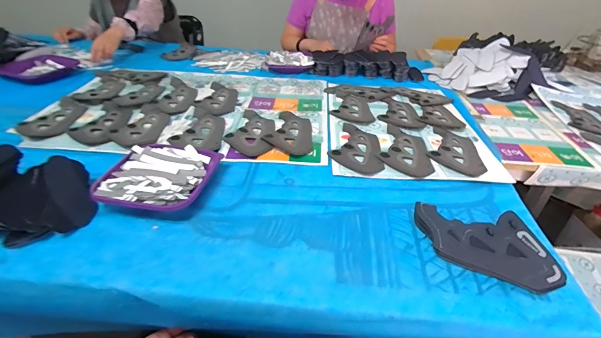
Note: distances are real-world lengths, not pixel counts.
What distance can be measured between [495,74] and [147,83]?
1200 millimetres

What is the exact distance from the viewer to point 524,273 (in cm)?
46.5

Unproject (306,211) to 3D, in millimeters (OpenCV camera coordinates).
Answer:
(12, 78, 601)

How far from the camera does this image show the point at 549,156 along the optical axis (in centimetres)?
77.9

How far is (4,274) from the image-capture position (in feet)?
1.586

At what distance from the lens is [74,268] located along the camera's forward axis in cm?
48.4

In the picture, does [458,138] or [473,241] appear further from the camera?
[458,138]

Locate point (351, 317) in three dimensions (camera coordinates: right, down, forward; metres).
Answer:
(0.068, 0.197, 0.438)

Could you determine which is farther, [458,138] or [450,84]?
[450,84]

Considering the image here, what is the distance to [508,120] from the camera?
37.11 inches

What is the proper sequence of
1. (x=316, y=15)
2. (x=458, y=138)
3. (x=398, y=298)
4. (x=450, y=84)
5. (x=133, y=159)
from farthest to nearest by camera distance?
(x=316, y=15) → (x=450, y=84) → (x=458, y=138) → (x=133, y=159) → (x=398, y=298)

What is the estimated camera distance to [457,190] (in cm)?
65.7

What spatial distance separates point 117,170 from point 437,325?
0.590 metres

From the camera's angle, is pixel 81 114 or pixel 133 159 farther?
pixel 81 114

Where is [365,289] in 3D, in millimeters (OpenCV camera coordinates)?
(93, 173, 470)

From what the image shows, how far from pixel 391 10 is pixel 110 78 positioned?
121.9cm

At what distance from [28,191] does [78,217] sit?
8.1 centimetres

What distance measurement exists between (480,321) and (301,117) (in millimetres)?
620

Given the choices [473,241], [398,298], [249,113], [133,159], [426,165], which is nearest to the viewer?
[398,298]

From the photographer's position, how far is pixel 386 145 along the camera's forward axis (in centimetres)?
78.5

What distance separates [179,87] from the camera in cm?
99.9

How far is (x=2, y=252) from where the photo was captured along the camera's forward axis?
50.0 cm

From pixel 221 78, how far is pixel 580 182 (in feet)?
3.528
